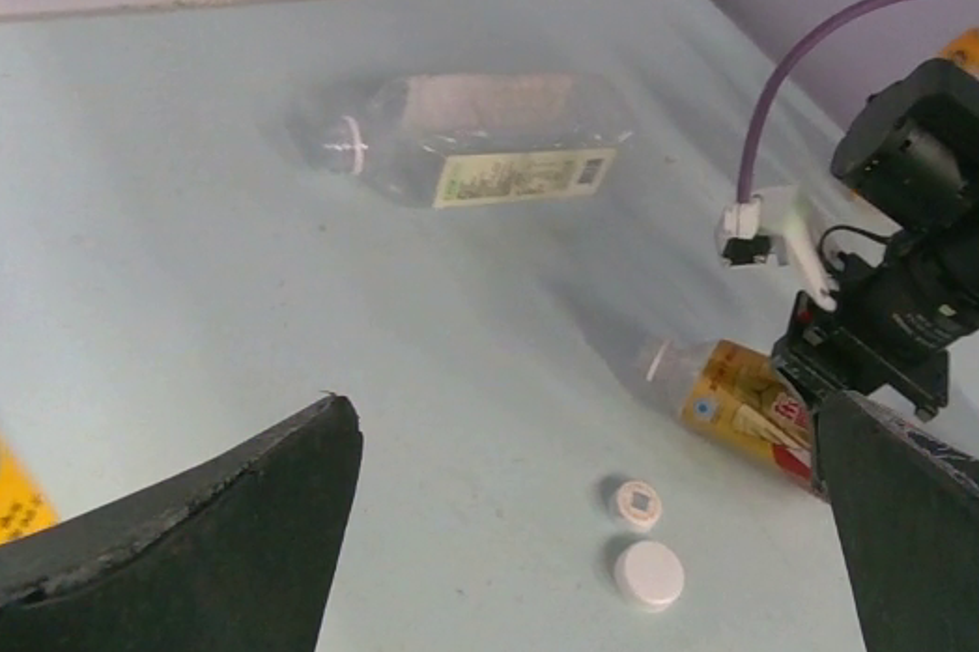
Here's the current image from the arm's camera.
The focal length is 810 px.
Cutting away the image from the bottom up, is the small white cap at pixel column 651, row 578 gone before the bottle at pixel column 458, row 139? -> yes
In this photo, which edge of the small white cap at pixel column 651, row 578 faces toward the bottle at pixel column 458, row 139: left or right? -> left
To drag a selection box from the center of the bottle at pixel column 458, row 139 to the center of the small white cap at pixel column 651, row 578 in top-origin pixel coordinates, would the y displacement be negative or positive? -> positive
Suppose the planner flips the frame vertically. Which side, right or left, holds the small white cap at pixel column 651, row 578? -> right
